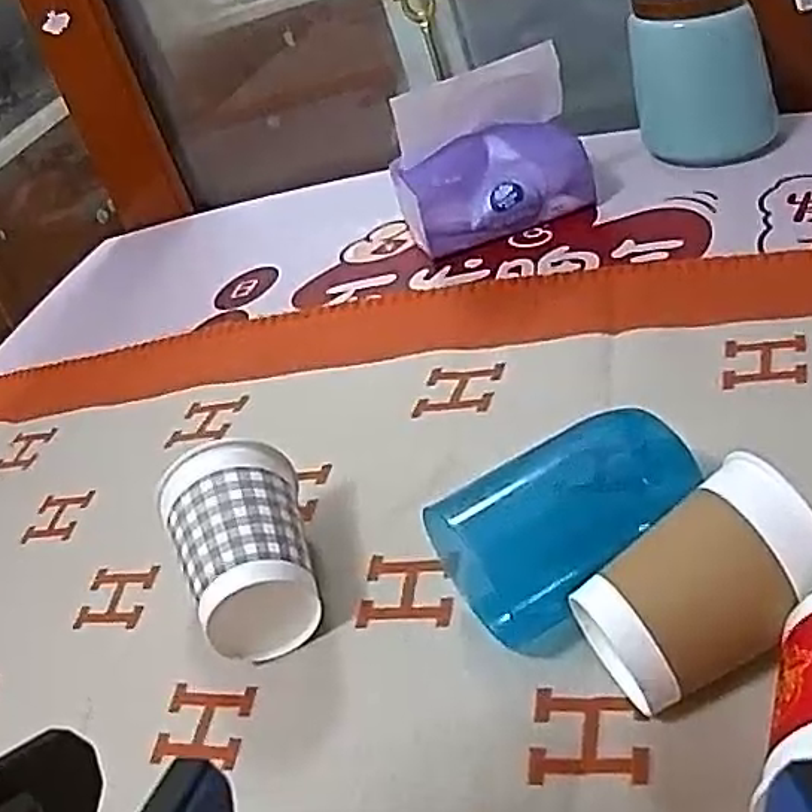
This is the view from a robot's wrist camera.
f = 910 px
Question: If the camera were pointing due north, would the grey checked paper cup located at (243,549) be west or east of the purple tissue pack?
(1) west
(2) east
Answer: 1

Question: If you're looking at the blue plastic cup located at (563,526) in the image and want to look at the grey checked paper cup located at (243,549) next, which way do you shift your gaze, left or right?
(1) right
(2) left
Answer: 2

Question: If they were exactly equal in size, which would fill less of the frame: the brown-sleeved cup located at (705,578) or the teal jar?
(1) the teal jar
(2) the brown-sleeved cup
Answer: 1

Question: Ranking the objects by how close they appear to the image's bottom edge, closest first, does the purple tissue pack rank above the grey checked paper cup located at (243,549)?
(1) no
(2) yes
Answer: 1

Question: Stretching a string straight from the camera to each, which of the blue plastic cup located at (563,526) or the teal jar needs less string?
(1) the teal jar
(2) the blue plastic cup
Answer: 2

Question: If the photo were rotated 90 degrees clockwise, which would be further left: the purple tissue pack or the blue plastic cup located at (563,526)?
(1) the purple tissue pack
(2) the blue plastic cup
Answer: 2

